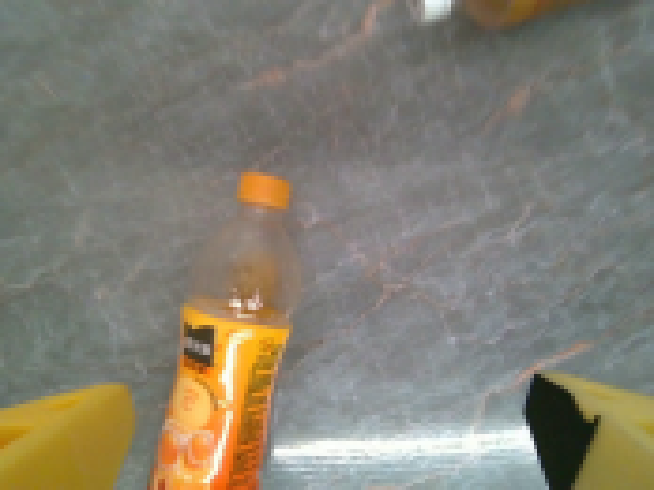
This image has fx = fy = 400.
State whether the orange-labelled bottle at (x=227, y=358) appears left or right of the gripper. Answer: Relative to the end effector, the orange-labelled bottle at (x=227, y=358) falls on the left.
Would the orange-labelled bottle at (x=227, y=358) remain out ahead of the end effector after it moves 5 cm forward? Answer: yes
